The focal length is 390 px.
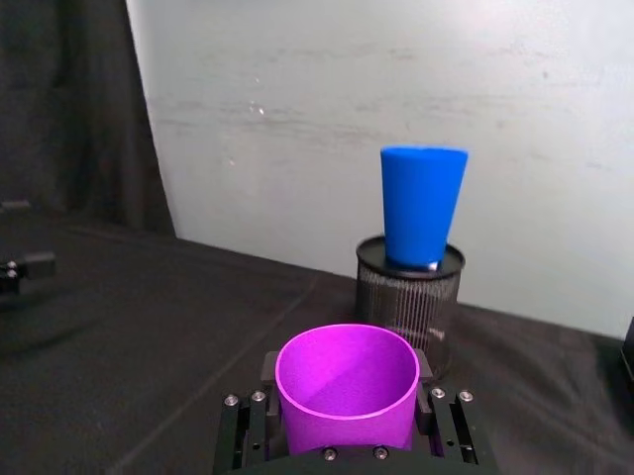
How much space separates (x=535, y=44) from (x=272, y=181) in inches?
20.13

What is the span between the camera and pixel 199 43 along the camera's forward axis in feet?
2.66

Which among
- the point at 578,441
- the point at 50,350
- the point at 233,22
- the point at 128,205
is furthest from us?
the point at 128,205

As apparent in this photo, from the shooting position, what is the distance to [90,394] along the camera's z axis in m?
0.29

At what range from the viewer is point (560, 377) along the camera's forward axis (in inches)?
12.37

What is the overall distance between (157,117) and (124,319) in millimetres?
687

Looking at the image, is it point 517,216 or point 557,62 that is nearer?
point 557,62

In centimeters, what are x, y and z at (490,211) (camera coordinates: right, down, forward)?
(28.3, -4.3, 63.0)

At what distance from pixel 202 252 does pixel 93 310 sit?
17.7 cm

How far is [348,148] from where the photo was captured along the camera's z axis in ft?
2.36

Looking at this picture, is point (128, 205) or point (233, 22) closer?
point (233, 22)

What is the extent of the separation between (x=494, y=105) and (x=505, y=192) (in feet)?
0.44

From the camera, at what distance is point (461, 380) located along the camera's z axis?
0.31 metres

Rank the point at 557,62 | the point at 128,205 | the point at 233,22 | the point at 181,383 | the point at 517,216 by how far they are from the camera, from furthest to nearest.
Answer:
the point at 128,205, the point at 233,22, the point at 517,216, the point at 557,62, the point at 181,383

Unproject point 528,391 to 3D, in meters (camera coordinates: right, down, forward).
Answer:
(0.164, 0.119, 0.299)

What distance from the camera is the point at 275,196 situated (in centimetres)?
83.2

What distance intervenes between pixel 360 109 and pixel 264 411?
630 mm

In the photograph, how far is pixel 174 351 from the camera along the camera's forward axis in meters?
0.34

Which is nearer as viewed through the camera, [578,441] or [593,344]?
[578,441]

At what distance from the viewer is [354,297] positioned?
0.44 metres

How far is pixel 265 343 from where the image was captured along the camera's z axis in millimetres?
352

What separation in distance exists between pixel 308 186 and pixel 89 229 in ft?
1.30

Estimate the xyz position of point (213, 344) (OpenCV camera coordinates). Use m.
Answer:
(-0.092, 0.096, 0.349)
